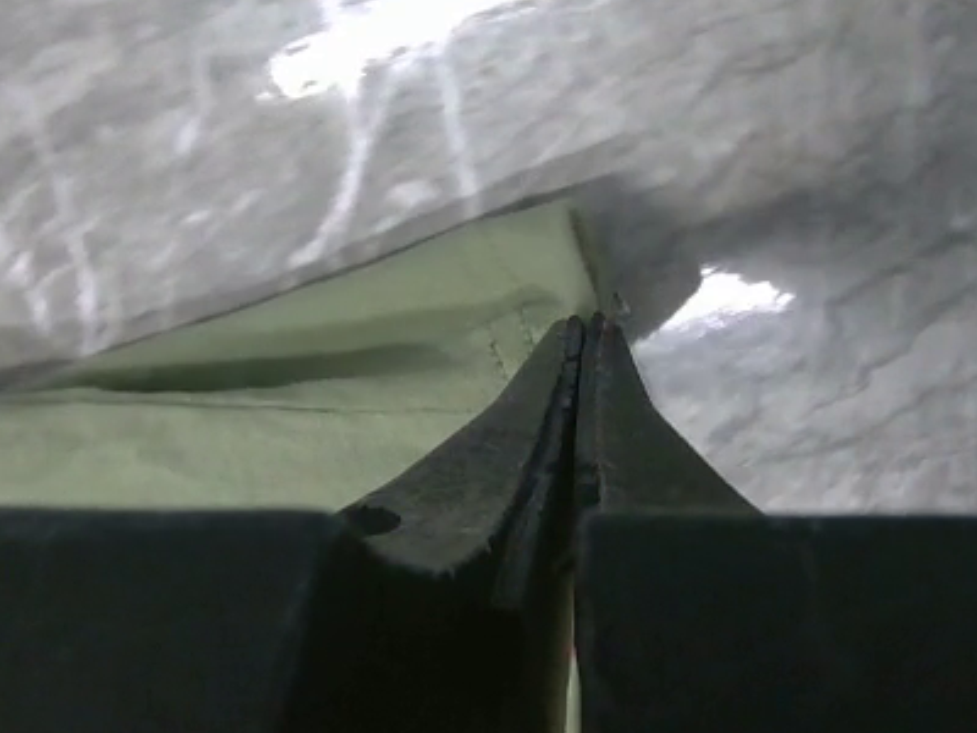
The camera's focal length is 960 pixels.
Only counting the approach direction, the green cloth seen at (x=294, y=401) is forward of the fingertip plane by 0.021 metres.
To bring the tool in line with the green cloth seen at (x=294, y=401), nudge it left.
